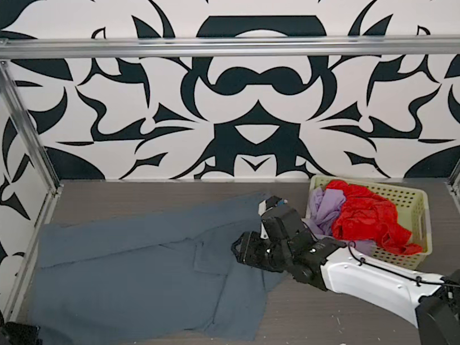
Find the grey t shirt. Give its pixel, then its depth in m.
(175, 266), 1.051 m
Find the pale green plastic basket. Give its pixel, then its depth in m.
(412, 206), 1.140 m
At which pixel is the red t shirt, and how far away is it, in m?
(364, 216), 1.003 m
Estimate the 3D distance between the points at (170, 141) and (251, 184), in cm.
26.0
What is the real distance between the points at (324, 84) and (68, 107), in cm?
65.2
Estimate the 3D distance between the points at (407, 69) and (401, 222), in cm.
38.3
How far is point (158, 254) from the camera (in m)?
1.078
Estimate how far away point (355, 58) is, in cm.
100.1
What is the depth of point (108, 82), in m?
1.034
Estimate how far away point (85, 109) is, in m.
1.095
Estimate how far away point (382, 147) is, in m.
1.200
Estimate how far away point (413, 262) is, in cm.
101.3
